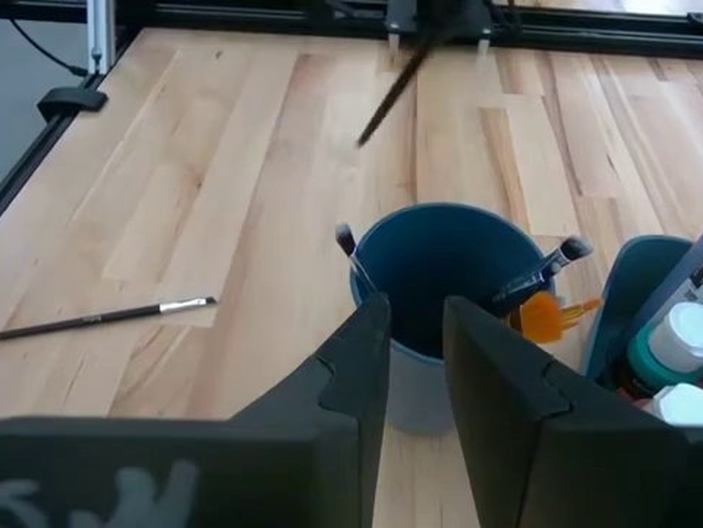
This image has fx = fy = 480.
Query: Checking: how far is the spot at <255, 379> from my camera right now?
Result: About 300 millimetres.
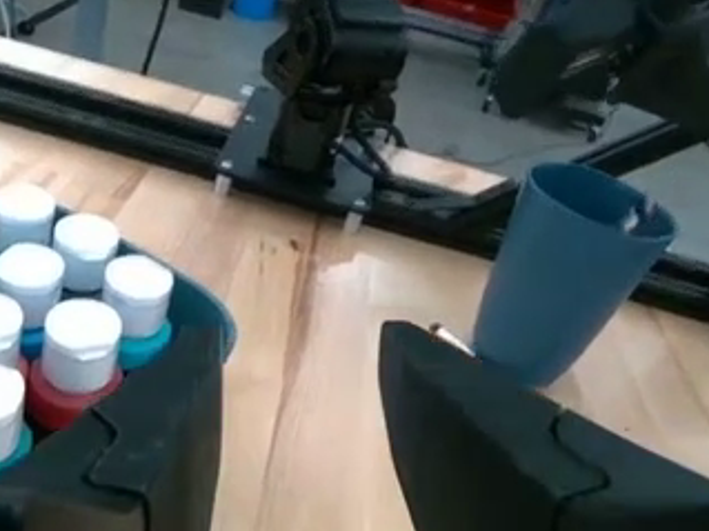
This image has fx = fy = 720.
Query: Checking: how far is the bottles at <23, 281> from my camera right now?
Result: About 253 millimetres.
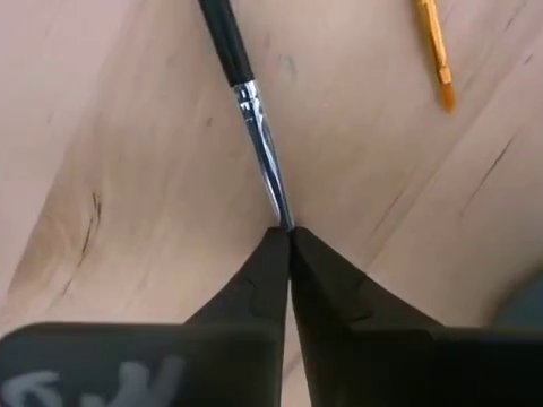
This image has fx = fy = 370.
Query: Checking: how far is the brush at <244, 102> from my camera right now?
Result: About 83 millimetres.
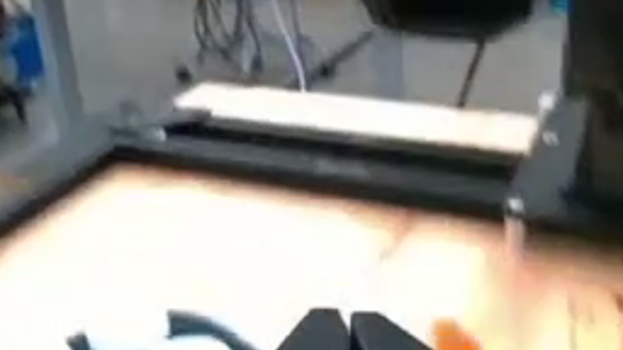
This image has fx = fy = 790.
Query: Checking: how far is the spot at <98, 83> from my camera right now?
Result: About 3337 millimetres.
